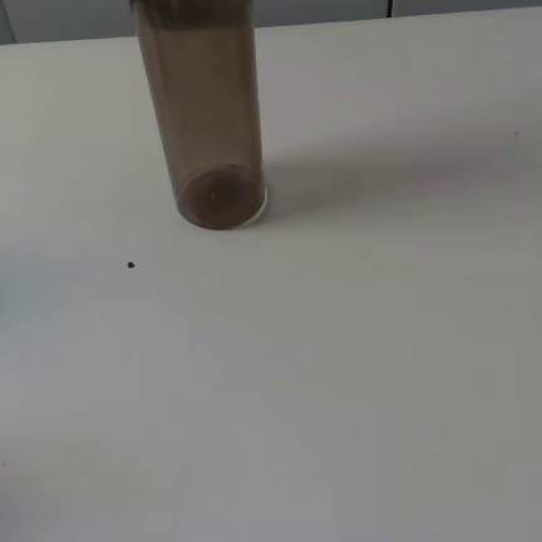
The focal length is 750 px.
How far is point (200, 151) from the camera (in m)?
0.436
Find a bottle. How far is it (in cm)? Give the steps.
Location: (197, 84)
Edge pixels: (150, 87), (256, 79)
Size in the image = sqrt((256 - 150)^2 + (87 - 79)^2) = 106 px
True size ≈ 6.0 cm
Depth = focal length * true size / size in the image = 750 * 6.0 / 106 = 42.5 cm
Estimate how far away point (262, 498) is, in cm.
37.2
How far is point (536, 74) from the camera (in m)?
0.571
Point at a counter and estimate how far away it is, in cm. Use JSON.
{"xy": [414, 316], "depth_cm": 43.5}
